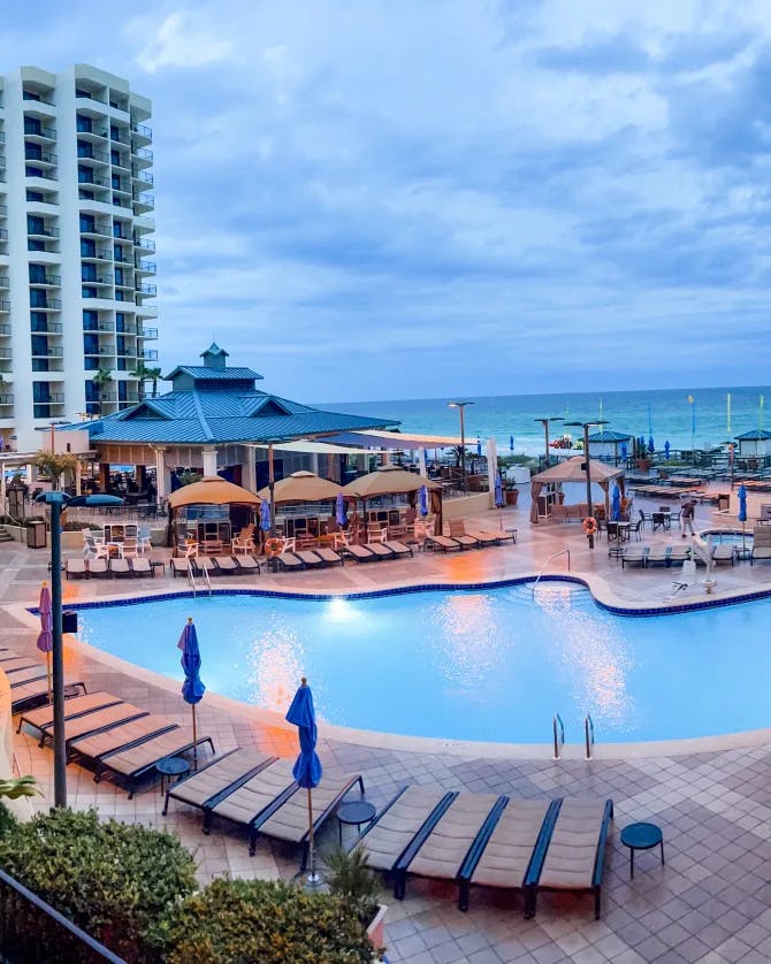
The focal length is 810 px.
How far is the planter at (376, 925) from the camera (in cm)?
533.2
